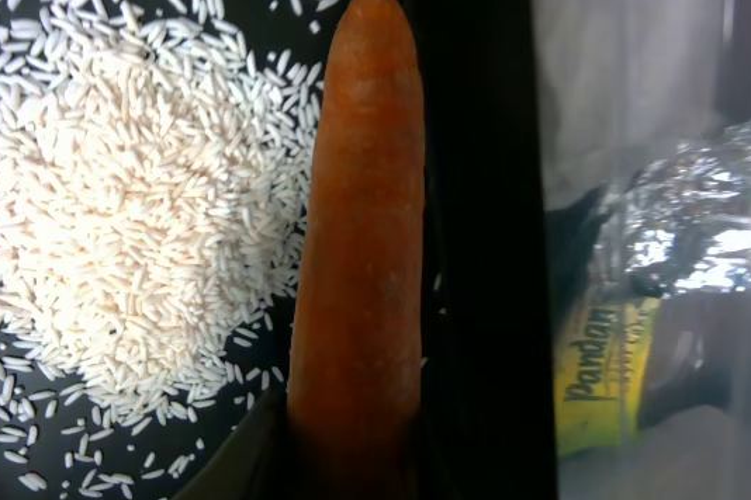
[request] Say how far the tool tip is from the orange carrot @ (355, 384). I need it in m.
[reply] About 0.020 metres from the orange carrot @ (355, 384).
